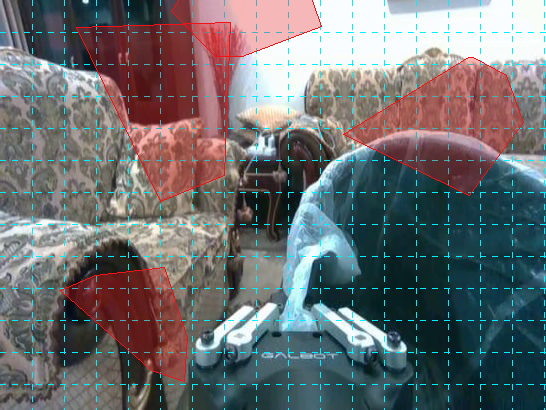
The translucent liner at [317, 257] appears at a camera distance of 0.18 metres.
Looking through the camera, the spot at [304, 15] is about 2.48 metres away.
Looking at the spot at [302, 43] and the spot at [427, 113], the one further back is the spot at [302, 43].
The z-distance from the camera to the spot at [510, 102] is 2.01 metres.
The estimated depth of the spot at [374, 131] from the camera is 2.23 metres.
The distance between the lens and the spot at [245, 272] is 1.82 metres.
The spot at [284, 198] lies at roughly 2.03 metres from the camera.
